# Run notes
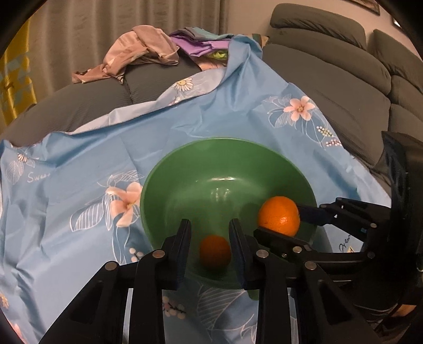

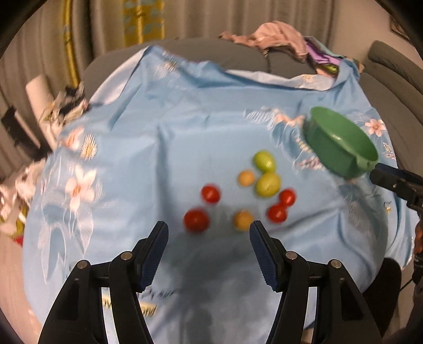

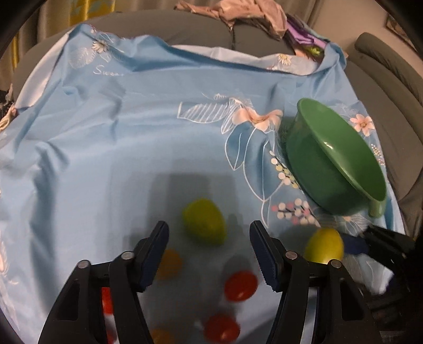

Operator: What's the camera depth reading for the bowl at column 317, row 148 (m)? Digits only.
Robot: 0.148
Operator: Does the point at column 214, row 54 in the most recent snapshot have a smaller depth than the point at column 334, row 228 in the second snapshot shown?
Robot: Nope
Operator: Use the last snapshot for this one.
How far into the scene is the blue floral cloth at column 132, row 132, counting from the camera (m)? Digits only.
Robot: 0.182
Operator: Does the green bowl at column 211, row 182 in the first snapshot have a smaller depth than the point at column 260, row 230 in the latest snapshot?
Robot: Nope
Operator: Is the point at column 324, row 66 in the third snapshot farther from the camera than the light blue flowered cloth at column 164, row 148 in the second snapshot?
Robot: Yep
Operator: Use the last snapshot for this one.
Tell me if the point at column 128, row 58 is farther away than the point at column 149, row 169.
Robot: Yep
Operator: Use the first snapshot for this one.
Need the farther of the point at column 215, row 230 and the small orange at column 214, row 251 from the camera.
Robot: point at column 215, row 230
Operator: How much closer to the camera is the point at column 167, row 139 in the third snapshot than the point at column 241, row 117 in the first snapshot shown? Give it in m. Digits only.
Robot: 0.293
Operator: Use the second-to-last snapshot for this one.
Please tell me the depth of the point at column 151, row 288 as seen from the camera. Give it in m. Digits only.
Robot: 0.145
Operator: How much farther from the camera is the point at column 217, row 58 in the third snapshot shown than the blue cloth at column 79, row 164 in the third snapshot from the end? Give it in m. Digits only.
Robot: 0.056
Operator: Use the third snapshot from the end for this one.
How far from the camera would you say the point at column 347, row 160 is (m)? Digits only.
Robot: 0.339
